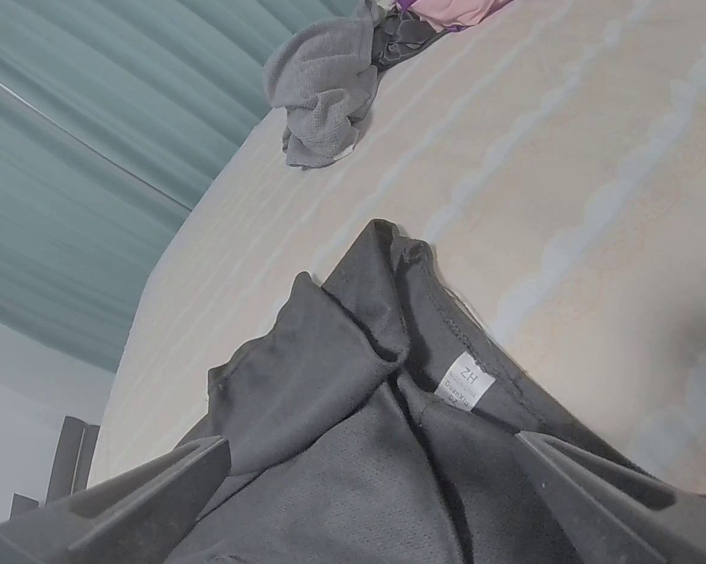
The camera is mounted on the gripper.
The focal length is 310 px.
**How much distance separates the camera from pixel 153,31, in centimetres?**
It's roughly 97.8 cm from the lens.

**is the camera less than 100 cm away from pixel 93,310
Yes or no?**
No.

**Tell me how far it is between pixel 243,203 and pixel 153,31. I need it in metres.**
Straight line: 1.210 m.

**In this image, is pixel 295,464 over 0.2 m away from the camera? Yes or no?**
No.

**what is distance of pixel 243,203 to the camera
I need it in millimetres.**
Close to 552 mm.

